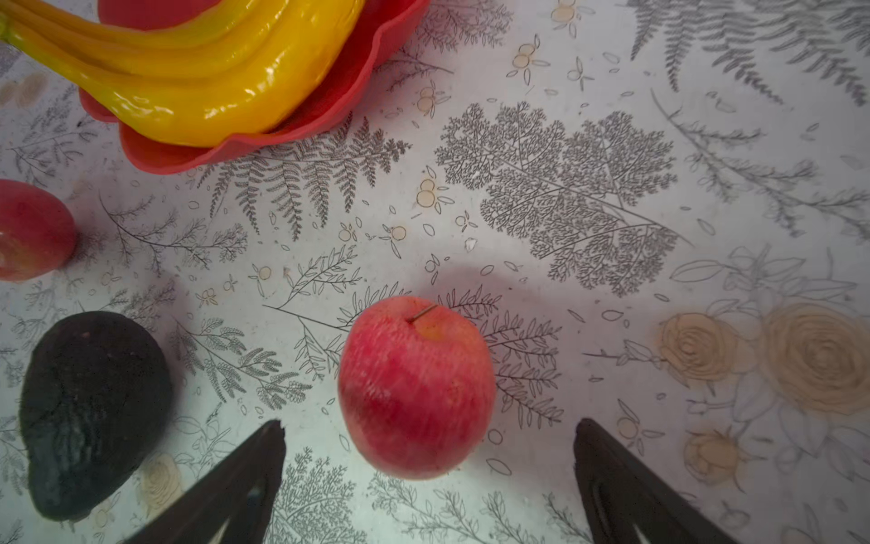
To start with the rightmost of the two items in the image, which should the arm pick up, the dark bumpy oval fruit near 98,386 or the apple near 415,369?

The apple

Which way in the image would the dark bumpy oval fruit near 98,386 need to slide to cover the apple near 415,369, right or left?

Right

